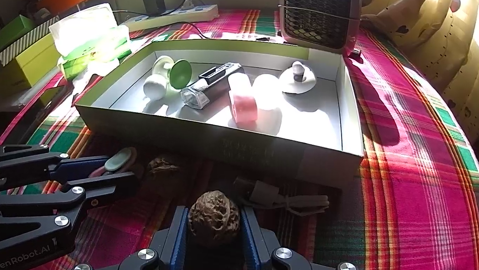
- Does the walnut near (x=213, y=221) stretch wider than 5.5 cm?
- no
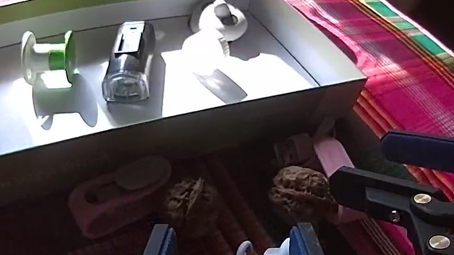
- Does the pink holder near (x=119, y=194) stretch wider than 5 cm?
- no
